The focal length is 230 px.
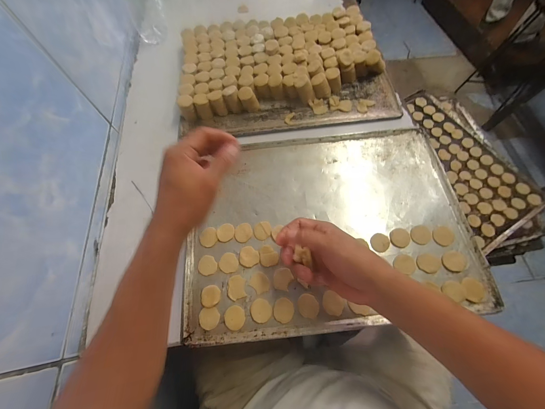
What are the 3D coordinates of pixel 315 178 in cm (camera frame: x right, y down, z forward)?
(7.8, -4.7, 42.0)

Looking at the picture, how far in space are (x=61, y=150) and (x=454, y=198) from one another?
0.628 meters

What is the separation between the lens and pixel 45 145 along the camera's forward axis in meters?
0.321

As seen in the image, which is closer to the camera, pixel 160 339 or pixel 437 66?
pixel 160 339

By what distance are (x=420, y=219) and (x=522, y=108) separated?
1.728m

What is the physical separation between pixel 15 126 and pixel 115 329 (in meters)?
0.274

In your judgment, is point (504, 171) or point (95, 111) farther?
point (504, 171)

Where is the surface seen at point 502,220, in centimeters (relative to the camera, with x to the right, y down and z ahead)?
(57.2, 3.9, 58.0)

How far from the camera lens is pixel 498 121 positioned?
1.589m

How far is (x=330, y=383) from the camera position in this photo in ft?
1.170

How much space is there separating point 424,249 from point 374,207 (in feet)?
0.324

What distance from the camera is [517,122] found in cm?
145.1

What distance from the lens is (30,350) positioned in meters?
0.267

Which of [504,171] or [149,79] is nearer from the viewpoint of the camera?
[149,79]

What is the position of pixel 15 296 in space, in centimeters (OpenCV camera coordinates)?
(-28.2, 10.1, 25.6)

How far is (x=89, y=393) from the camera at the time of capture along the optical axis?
9.00 inches

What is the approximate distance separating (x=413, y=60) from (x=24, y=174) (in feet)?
6.976

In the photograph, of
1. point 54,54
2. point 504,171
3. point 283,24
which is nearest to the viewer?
point 54,54

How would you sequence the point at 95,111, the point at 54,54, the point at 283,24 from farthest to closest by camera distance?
the point at 283,24
the point at 95,111
the point at 54,54

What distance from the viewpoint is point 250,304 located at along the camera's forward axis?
1.119ft

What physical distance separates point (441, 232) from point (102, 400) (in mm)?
484

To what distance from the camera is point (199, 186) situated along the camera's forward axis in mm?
253

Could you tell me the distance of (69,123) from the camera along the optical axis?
14.41 inches
